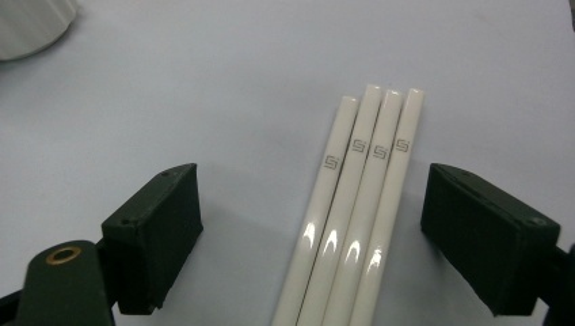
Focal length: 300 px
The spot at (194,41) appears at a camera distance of 0.145m.
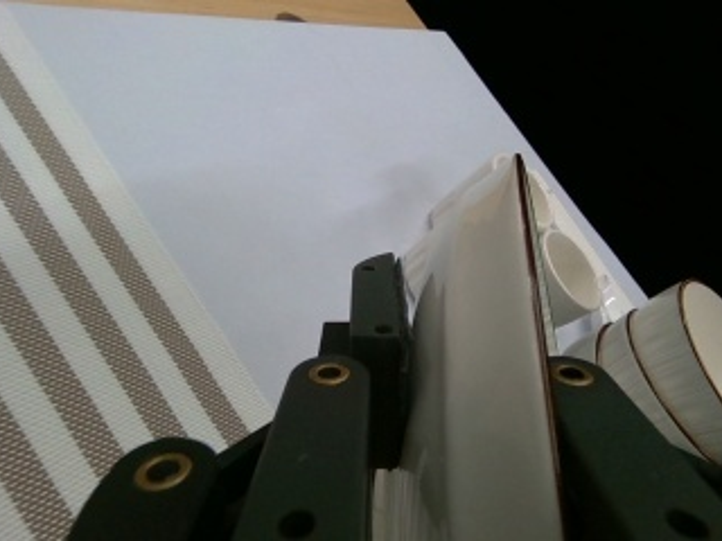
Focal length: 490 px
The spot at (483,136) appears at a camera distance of 0.511m.
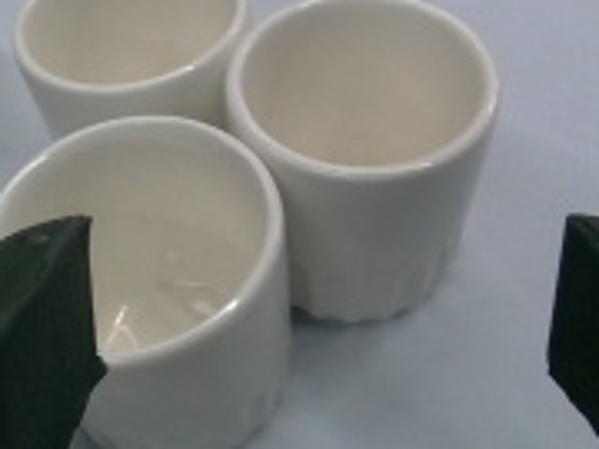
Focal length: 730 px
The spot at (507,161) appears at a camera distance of 0.240m.
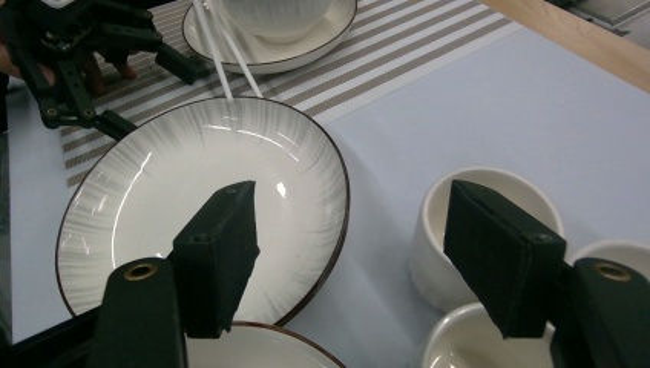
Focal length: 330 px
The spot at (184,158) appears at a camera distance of 0.256m.
